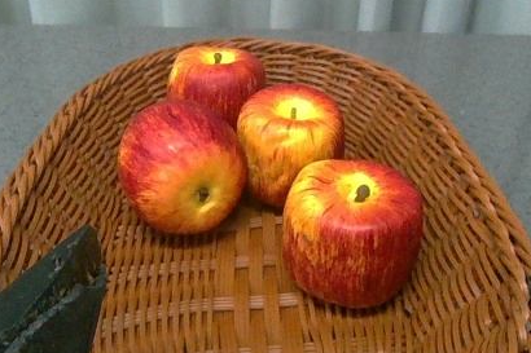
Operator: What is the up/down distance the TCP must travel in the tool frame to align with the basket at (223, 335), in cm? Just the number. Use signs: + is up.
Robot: -14.3
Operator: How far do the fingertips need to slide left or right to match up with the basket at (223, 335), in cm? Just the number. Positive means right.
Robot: -2.7
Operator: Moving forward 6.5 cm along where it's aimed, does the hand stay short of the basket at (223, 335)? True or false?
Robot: true
